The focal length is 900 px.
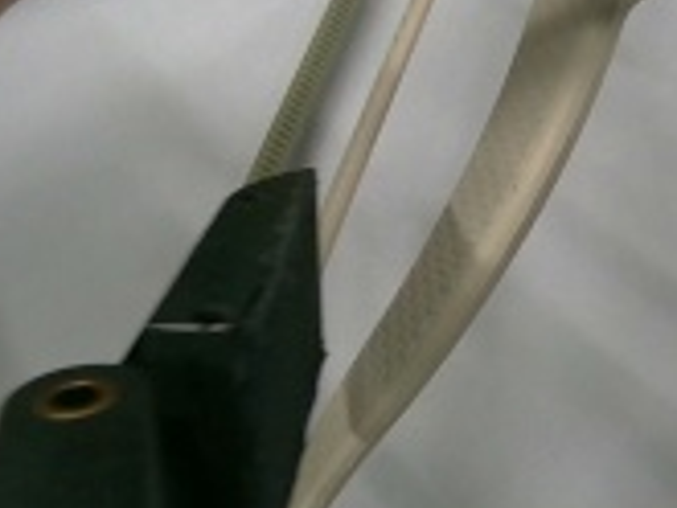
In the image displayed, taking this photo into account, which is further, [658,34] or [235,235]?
[658,34]

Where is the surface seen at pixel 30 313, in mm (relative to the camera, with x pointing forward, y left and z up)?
(231, 75, -14)

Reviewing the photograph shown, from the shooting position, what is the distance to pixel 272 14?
0.255 meters

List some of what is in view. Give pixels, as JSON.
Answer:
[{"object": "hanger", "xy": [473, 227]}]

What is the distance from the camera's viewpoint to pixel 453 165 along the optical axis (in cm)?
19.4

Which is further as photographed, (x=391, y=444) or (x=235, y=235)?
(x=391, y=444)

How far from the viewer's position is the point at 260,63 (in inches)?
9.64

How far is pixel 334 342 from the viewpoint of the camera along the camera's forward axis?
18.4cm

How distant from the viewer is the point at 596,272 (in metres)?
0.165

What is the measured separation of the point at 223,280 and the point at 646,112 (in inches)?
4.95

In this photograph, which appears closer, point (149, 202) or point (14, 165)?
point (149, 202)

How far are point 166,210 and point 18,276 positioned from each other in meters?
0.044

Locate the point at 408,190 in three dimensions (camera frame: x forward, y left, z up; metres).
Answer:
(0.197, -0.016, 0.014)

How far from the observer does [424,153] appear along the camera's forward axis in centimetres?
20.0

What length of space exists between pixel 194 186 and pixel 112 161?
1.31 inches

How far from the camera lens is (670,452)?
14.2 cm

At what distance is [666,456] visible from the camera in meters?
0.142

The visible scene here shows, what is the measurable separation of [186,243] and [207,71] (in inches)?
2.33
